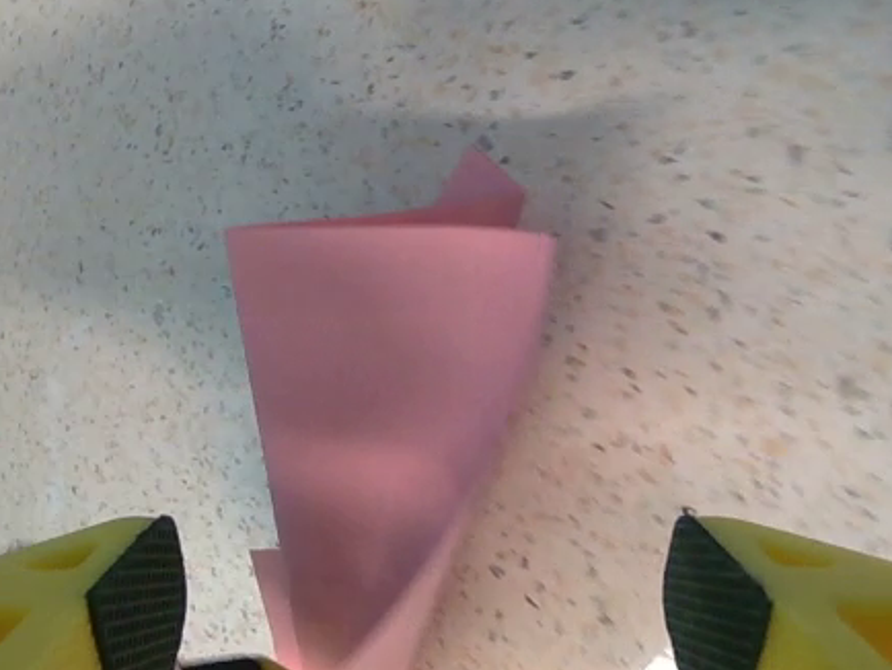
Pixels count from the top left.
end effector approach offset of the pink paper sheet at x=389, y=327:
10.5cm
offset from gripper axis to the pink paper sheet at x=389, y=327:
0.8cm to the left and 3.2cm down
